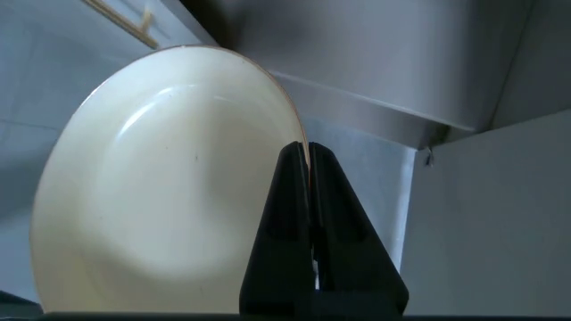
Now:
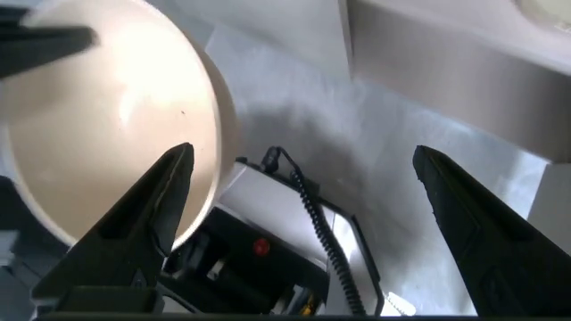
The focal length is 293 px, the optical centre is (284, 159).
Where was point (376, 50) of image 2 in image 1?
[285, 85]
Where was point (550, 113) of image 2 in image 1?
[408, 116]
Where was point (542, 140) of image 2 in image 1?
[406, 135]
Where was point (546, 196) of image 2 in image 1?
[413, 174]
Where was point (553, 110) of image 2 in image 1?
[409, 113]
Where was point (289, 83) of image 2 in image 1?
hidden
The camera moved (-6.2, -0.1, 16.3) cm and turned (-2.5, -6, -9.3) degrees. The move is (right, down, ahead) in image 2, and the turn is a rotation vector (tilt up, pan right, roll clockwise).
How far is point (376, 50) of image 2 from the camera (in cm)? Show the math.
Match in image 1: (285, 85)
Lens distortion: small
Corrected for the turn = (285, 85) rotated by (2.5, 6, 9.3) degrees = (329, 74)
Disparity in x = 329 - 376 = -47 px
Pixels from centre = 329 - 284 = 45 px
Depth = (focal length * move right - pixels from centre * move ahead) / disparity = (293 * (-6.2) - 45 * 16.3) / (-47) = (-1816.6 - 733.5) / (-47) = -2550.1 / (-47) = 54.3 cm
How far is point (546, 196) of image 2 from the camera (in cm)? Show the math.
Match in image 1: (413, 174)
Lens distortion: small
Corrected for the turn = (413, 174) rotated by (2.5, 6, 9.3) degrees = (448, 186)
Disparity in x = 448 - 546 = -98 px
Pixels from centre = 448 - 284 = 164 px
Depth = (focal length * move right - pixels from centre * move ahead) / disparity = (293 * (-6.2) - 164 * 16.3) / (-98) = (-1816.6 - 2673.2) / (-98) = -4489.8 / (-98) = 45.8 cm
